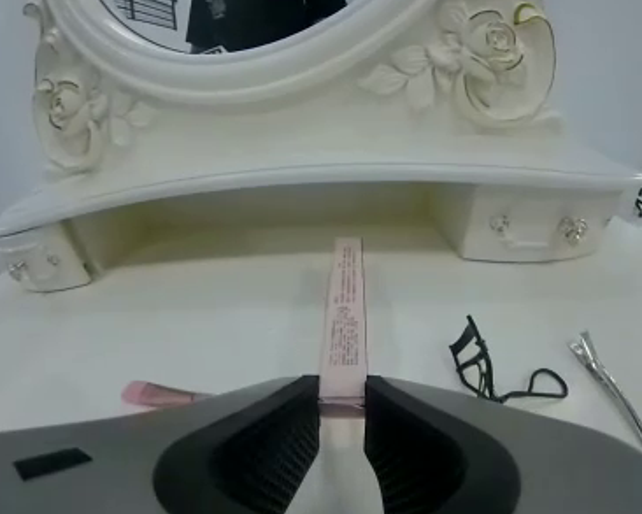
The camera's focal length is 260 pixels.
**Check whether point <193, 211> lies at a greater depth than the raised shelf at <318, 171>. True or false?**
True.

**How far is point <556, 353> from me, looking through this camera in millimetres? Roughly is fine.**
125 millimetres.

**Point <251, 76> or the short pink stick at <156, 395>, which one's closer?**
The short pink stick at <156, 395>.

